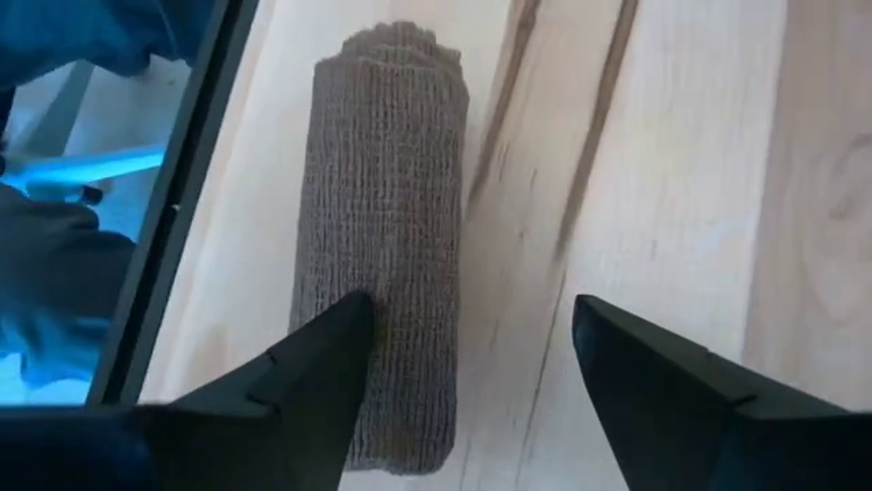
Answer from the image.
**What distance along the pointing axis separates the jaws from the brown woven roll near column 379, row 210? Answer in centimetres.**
0.5 cm

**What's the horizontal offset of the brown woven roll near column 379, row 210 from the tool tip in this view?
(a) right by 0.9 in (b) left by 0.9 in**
(b) left by 0.9 in

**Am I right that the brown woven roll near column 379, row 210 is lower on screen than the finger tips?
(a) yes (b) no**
(b) no

